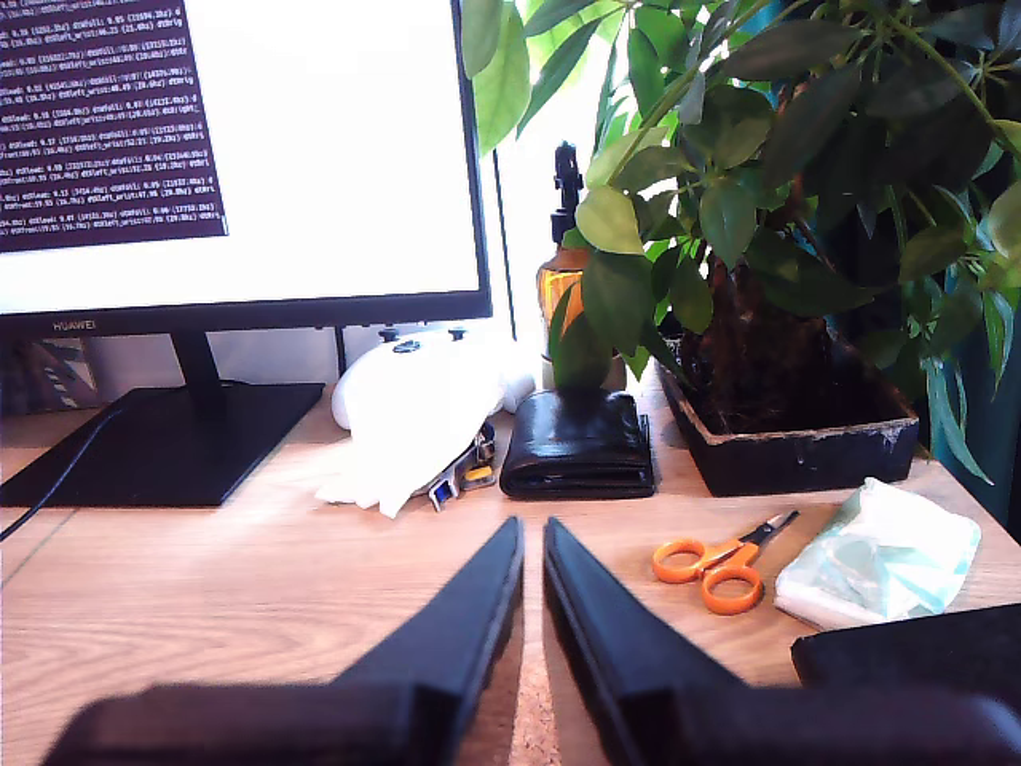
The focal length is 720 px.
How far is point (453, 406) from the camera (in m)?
0.47
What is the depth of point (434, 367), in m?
0.50
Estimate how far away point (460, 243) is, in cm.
42.1
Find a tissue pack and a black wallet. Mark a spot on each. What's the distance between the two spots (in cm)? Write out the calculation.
Tissue pack: at (878, 551), depth ≈ 31.8 cm
Black wallet: at (575, 446), depth ≈ 45.1 cm
Gap in the image plane ≈ 12.6 cm
Depth gap = 45.1 - 31.8 = 13.3 cm
Total distance = sqrt(gap in the image plane^2 + depth gap^2) = sqrt(12.6^2 + 13.3^2) = 18.3 cm
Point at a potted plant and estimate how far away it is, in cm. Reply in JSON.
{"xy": [766, 385], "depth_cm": 48.2}
